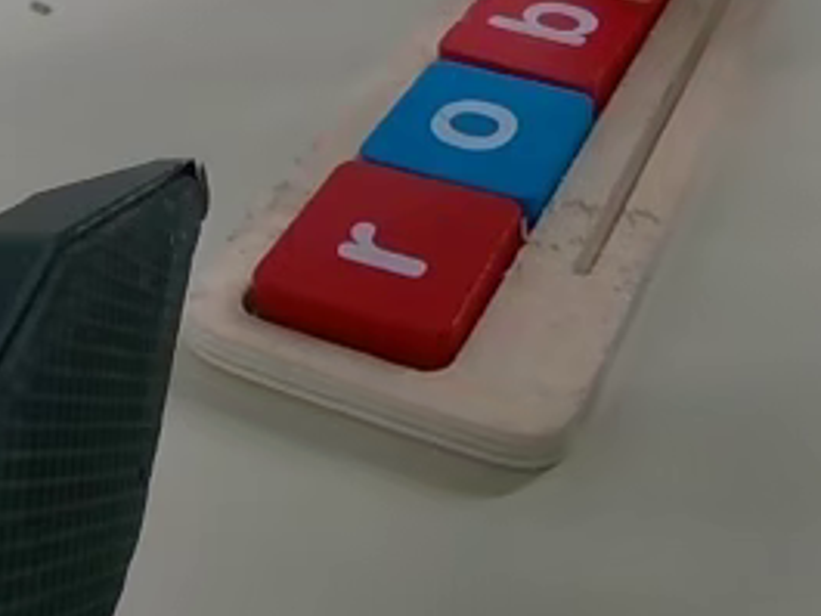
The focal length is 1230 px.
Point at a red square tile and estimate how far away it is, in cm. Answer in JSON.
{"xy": [388, 267], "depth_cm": 17.9}
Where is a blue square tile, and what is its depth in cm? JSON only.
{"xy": [497, 131], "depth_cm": 20.6}
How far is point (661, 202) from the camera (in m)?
0.21
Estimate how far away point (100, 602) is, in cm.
7.9
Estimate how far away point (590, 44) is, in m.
0.23
